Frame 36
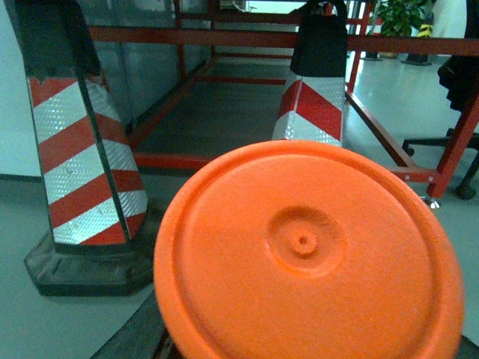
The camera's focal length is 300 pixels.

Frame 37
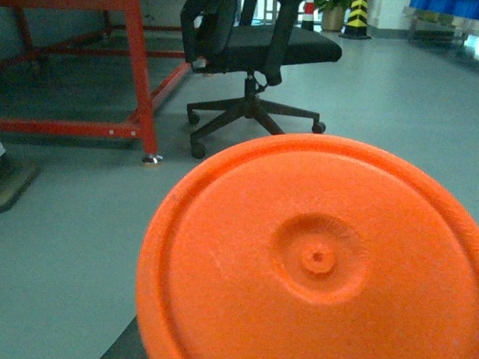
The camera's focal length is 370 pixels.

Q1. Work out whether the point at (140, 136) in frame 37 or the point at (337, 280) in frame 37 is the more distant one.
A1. The farther one is the point at (140, 136) in frame 37.

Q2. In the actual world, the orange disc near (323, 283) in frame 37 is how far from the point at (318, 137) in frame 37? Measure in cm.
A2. Roughly 2.8cm.

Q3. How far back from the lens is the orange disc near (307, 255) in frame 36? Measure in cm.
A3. About 6.4cm.

